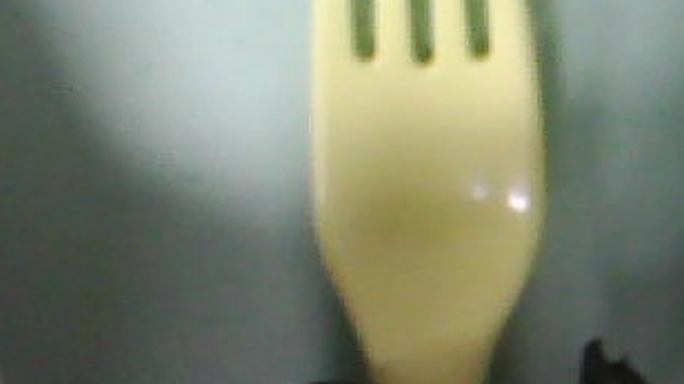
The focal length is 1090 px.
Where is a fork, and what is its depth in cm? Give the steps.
Pixel: (427, 140)
Edges: (329, 273), (529, 273)
Span in pixels = 529 − 329 = 200 px
Physical span ≈ 2.2 cm
Depth = focal length × physical span / span in pixels = 1090 × 2.2 / 200 = 12.0 cm
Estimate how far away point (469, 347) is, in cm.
11.7
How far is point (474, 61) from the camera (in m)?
0.116
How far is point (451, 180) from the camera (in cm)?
11.6
